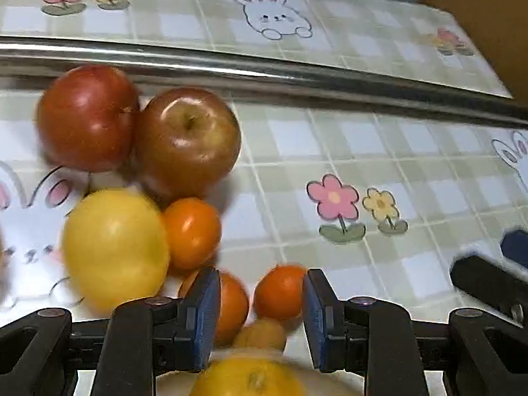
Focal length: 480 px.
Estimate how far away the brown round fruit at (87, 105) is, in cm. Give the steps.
Physical size: about 5.6 cm
Opposite edges: (75, 168), (95, 65)
Apparent size = sqrt((95 - 75)^2 + (168 - 65)^2) = 105 px
Depth = focal length * physical size / apparent size = 480 * 5.6 / 105 = 25.6 cm
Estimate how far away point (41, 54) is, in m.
0.283
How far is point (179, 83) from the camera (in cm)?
33.3
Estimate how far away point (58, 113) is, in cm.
23.3
